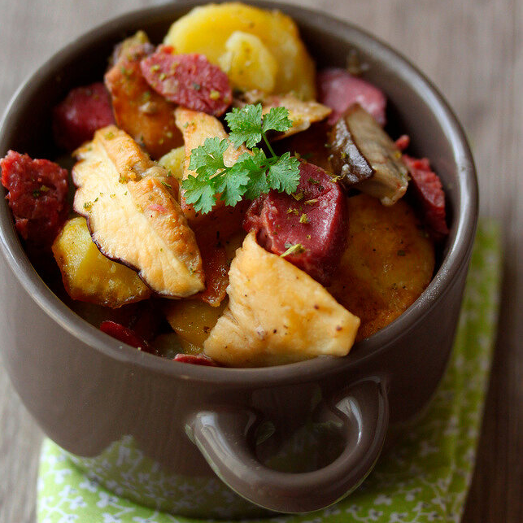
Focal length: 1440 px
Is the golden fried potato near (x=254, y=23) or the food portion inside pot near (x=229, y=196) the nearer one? The food portion inside pot
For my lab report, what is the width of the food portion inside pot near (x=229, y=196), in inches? Around 4.4 inches
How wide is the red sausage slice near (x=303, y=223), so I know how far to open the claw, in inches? Around 0.9 inches
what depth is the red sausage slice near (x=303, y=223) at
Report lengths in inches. Around 13.7 inches
